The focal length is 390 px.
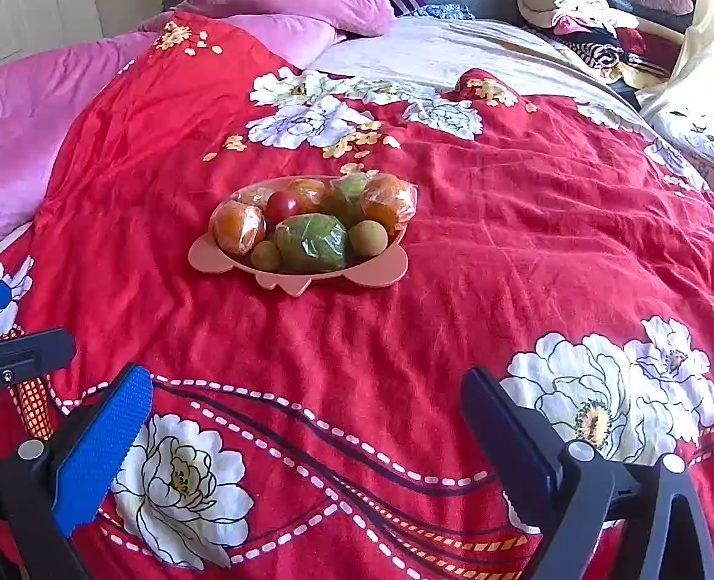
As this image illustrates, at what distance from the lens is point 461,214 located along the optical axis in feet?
1.020

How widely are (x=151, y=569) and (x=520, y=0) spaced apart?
2.268 metres

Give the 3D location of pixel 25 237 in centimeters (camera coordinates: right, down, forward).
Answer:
(-38.8, -5.6, 32.7)

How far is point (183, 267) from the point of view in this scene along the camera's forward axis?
277 millimetres

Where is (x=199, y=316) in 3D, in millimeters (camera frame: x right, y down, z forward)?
(-106, 19, 245)

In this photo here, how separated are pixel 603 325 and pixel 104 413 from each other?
0.866 ft

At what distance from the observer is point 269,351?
0.226 metres

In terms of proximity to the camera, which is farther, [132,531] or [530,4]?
[530,4]

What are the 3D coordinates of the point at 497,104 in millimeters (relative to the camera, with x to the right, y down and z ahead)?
(197, -243, 453)

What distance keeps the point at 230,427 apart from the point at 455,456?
119mm

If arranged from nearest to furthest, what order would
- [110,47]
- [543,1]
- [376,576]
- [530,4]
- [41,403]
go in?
1. [376,576]
2. [41,403]
3. [110,47]
4. [543,1]
5. [530,4]

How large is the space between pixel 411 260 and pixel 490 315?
71 mm

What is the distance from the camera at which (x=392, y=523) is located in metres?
0.158

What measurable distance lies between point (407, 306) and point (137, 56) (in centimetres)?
53.1

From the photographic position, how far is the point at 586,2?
1079mm

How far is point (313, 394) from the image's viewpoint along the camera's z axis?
0.206 metres

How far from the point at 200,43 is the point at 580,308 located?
589 millimetres

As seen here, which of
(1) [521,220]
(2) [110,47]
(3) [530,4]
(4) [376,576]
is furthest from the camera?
(3) [530,4]

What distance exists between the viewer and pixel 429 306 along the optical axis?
0.238m

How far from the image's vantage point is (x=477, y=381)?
0.106 m

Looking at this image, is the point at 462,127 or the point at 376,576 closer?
the point at 376,576

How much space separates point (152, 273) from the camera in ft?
0.896

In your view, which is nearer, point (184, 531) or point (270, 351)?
point (184, 531)
